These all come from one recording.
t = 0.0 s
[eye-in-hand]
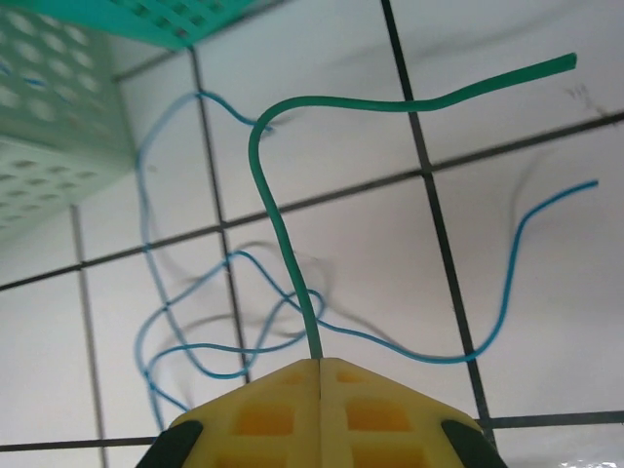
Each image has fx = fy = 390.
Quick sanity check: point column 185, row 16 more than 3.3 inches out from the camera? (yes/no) Yes.
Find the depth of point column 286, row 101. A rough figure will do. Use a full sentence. From the viewpoint of this photo, point column 286, row 101 is 7 inches away.
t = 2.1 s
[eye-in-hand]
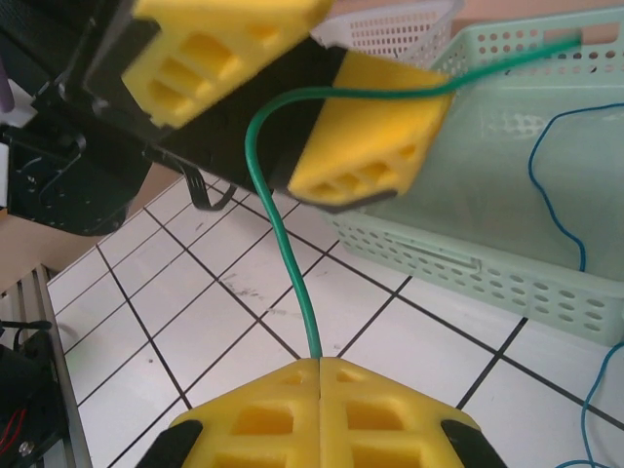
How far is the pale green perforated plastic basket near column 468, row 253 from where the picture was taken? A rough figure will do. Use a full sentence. The camera is separated from the pale green perforated plastic basket near column 468, row 253 by 10 inches.
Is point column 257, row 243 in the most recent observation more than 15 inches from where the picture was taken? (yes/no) Yes.
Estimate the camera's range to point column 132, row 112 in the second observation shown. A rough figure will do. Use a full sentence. As far as I can tell, point column 132, row 112 in the second observation shown is 4 inches from the camera.
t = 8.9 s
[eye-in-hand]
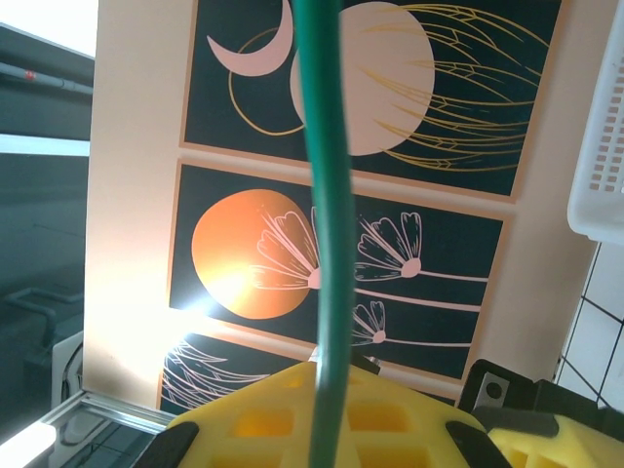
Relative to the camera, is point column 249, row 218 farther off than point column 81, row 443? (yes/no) No.
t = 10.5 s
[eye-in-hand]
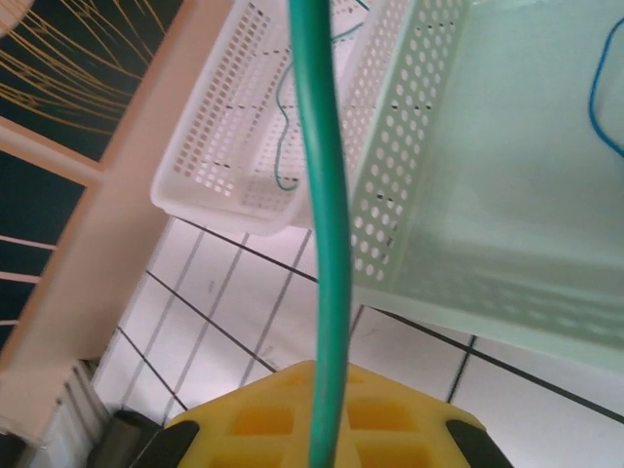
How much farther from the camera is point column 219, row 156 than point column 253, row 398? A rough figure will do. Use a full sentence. From the camera, point column 219, row 156 is more distant than point column 253, row 398 by 17 inches.
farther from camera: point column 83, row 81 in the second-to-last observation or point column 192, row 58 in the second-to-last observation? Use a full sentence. Between point column 83, row 81 in the second-to-last observation and point column 192, row 58 in the second-to-last observation, the greater distance from the camera belongs to point column 83, row 81 in the second-to-last observation.
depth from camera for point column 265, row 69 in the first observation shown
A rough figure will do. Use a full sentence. The camera is separated from point column 265, row 69 in the first observation shown by 7 inches.
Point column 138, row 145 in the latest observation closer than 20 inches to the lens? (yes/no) No.
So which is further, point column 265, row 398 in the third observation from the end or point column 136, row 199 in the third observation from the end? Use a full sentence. Of point column 265, row 398 in the third observation from the end and point column 136, row 199 in the third observation from the end, the more distant from the viewpoint is point column 136, row 199 in the third observation from the end.
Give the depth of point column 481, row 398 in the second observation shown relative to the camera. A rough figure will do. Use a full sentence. The scene depth at point column 481, row 398 in the second observation shown is 10 inches.
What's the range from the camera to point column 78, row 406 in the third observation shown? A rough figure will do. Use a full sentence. The scene depth at point column 78, row 406 in the third observation shown is 36 inches.
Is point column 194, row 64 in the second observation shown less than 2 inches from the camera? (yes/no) No.
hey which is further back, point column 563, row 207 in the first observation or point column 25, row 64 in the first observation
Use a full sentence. Between point column 563, row 207 in the first observation and point column 25, row 64 in the first observation, the more distant from the lens is point column 25, row 64 in the first observation.
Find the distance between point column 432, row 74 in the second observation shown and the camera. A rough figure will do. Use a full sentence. Point column 432, row 74 in the second observation shown lies at roughly 4 inches from the camera.
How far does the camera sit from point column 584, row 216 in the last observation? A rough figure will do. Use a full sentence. In camera coordinates, point column 584, row 216 in the last observation has a depth of 10 inches.
